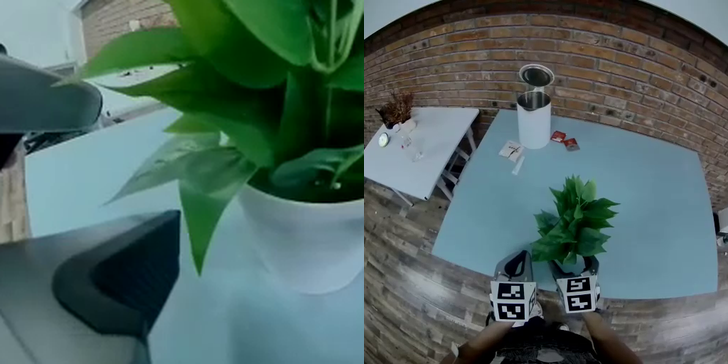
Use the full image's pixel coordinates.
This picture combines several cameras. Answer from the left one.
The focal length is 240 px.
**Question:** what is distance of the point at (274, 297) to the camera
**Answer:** 0.149m

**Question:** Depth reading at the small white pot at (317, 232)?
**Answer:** 0.096m

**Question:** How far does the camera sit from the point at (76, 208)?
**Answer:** 0.286m

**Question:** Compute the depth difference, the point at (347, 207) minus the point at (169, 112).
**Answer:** -0.428m

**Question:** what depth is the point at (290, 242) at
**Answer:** 0.111m

